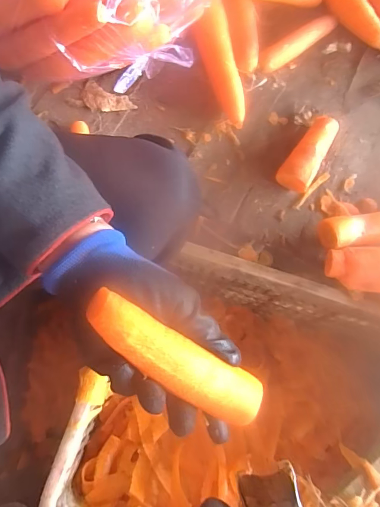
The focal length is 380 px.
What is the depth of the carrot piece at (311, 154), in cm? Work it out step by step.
Endpoints: (333, 118), (286, 189)
Actual size ≈ 11.7 cm
Size in the image = √((333 - 286)² + (189 - 118)²) = 85 px
Distance = focal length × actual size / size in the image = 380 × 11.7 / 85 = 52.3 cm
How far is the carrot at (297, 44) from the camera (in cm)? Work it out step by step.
Endpoints: (258, 68), (335, 18)
Actual size ≈ 14.3 cm
Size in the image = √((335 - 258)² + (68 - 18)²) = 92 px
Distance = focal length × actual size / size in the image = 380 × 14.3 / 92 = 59.1 cm
